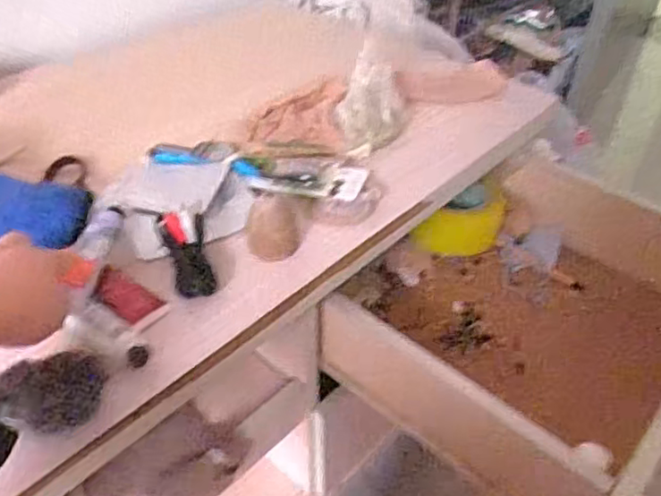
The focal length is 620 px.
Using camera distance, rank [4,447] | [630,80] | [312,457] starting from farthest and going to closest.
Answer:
[630,80], [312,457], [4,447]

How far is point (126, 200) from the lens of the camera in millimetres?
561

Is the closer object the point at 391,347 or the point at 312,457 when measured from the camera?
the point at 391,347

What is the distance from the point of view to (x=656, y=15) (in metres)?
2.222

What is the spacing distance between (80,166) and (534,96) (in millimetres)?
531

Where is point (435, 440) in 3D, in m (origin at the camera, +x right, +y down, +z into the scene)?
(0.097, 0.178, 0.570)

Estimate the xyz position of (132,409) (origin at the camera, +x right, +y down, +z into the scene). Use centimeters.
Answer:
(-13.5, 11.0, 42.0)

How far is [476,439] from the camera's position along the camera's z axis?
54.1 cm

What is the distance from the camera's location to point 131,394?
42.1 centimetres

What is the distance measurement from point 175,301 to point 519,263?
1.464 ft

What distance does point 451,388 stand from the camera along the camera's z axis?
549mm

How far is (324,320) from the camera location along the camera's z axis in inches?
23.80

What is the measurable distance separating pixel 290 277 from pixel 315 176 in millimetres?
134

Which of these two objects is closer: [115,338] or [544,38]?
[115,338]

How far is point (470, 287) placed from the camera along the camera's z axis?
74.3cm

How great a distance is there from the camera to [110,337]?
43.1 cm

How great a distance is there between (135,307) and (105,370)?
66 mm

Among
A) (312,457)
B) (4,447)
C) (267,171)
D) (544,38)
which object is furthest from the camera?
(544,38)

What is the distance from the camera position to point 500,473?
0.530 m

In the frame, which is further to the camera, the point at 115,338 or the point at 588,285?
the point at 588,285

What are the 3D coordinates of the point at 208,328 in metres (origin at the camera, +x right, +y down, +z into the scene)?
(-0.093, 0.061, 0.470)

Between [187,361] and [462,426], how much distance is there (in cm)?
25.6

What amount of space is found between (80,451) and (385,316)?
1.274ft
